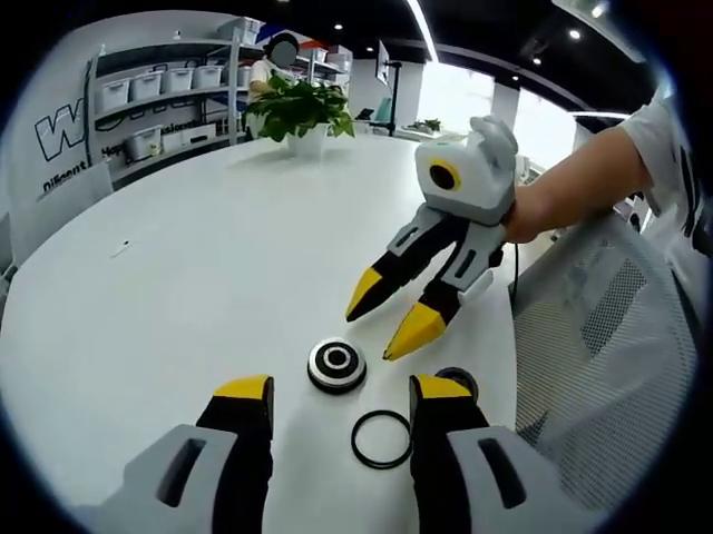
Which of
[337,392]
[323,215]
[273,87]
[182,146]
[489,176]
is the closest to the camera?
[489,176]

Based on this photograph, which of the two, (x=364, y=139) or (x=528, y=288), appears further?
(x=364, y=139)

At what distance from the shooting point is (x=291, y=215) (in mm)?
376

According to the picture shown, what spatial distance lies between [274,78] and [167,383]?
846 mm

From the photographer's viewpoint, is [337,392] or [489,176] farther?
[337,392]

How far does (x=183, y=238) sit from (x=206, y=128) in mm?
2386

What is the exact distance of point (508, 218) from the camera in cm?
17.2

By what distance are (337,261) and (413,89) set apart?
17.984 feet

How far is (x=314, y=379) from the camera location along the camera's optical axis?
157mm

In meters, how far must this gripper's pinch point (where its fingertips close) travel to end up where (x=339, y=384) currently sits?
0.042

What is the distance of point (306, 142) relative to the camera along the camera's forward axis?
704mm

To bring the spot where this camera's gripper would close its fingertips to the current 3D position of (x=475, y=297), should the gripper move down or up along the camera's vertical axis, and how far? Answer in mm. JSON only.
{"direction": "up", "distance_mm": 39}

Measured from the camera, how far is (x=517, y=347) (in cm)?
22.5

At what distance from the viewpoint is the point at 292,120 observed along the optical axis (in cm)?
62.9

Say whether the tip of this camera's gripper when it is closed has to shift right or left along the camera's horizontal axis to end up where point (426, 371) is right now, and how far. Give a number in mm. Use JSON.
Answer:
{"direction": "right", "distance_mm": 58}

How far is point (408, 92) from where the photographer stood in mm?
3960

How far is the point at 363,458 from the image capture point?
0.120 metres

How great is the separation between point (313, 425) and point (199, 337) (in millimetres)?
129

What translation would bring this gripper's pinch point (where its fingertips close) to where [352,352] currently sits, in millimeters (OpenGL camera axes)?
(-4, -3, -56)

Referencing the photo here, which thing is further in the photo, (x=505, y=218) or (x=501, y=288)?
(x=501, y=288)

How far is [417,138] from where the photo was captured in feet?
9.261

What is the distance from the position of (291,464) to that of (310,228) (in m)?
0.303

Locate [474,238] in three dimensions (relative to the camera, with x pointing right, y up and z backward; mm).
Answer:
(94, 25, -165)

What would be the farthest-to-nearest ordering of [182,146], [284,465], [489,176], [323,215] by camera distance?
1. [182,146]
2. [323,215]
3. [489,176]
4. [284,465]

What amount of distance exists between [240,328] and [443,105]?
5.535 metres

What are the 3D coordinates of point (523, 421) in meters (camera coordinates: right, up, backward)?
(0.161, -0.143, -0.146)

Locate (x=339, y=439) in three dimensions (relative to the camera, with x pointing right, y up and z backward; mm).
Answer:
(-9, -116, -132)
